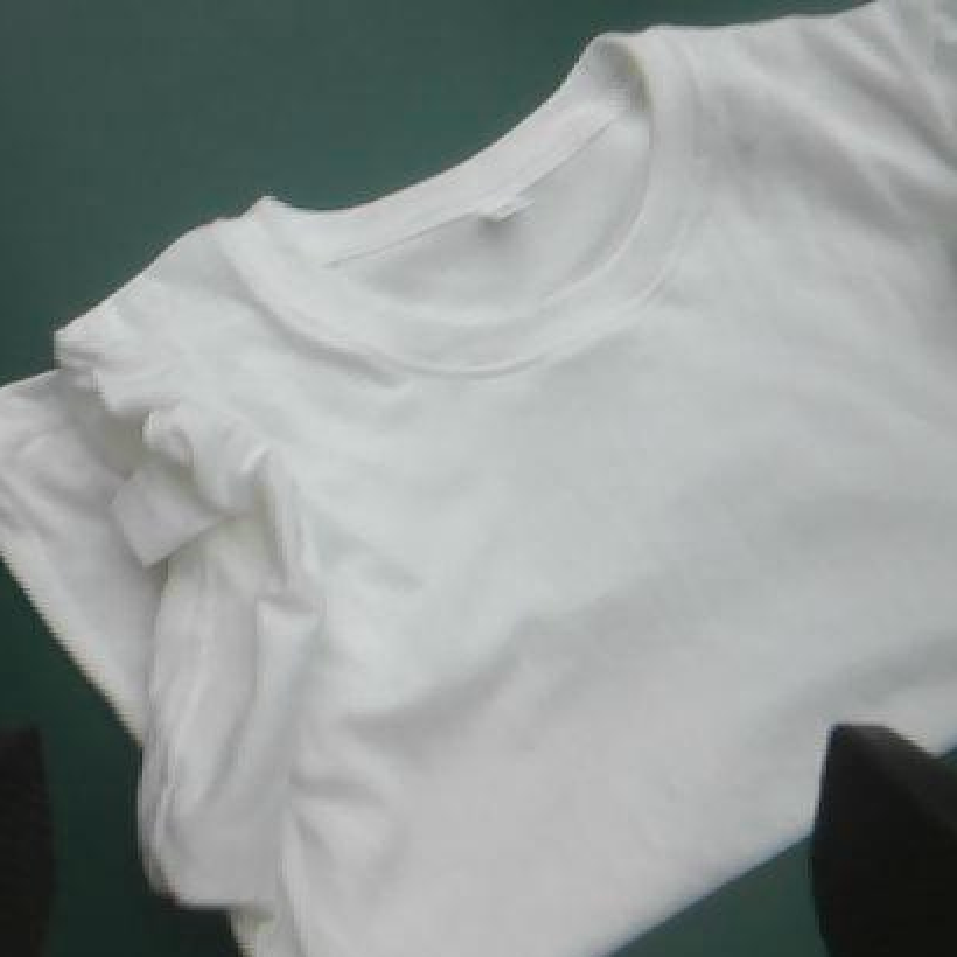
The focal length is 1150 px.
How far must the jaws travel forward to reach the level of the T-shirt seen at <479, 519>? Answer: 10.6 inches
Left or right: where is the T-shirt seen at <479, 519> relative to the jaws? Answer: Right
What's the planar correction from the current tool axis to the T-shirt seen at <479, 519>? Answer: Right 0.7 inches, then down 2.9 inches
